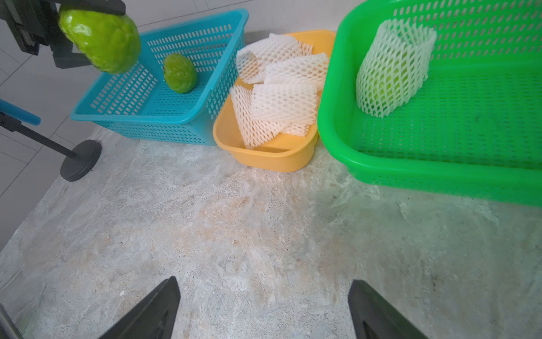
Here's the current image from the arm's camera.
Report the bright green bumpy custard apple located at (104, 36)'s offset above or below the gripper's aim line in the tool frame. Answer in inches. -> Move 5.2 inches up.
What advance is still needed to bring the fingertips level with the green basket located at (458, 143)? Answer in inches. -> 7.0 inches forward.
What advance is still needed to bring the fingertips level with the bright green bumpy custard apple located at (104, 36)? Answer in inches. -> 8.8 inches forward.
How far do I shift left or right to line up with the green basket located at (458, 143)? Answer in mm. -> Probably 250 millimeters to the right.
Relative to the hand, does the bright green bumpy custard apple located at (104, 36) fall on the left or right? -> Left, judging by the image.
